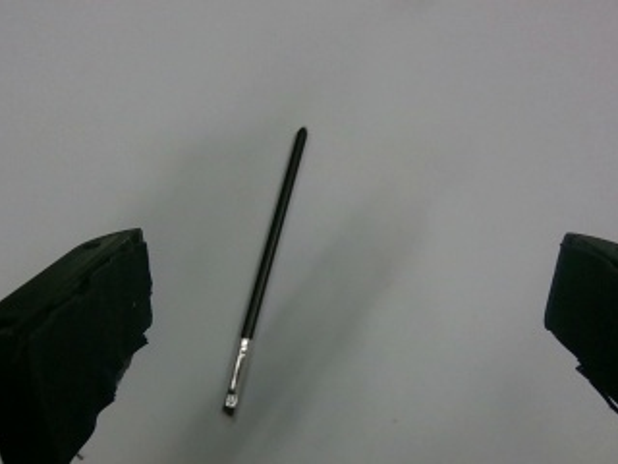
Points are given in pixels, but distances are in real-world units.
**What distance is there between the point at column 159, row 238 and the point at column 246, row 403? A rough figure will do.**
9 centimetres

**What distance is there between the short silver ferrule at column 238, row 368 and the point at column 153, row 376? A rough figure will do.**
4 centimetres

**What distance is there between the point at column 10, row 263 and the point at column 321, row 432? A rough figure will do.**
17 centimetres

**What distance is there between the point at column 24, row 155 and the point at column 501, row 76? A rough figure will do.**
27 centimetres

